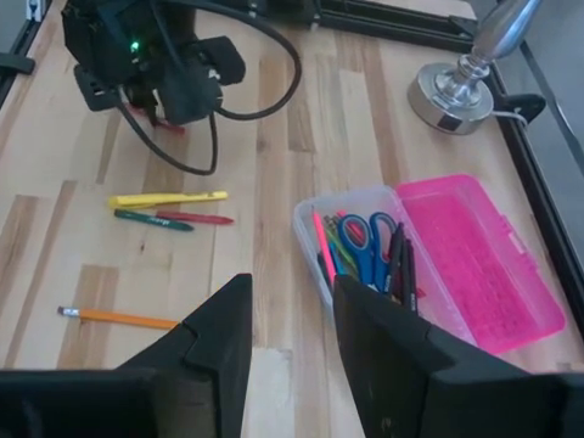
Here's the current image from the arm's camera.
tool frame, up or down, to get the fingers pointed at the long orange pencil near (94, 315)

down

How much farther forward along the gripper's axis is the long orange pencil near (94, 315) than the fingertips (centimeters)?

roughly 23.0 centimeters

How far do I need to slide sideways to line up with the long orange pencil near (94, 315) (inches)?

left: 6.6 inches

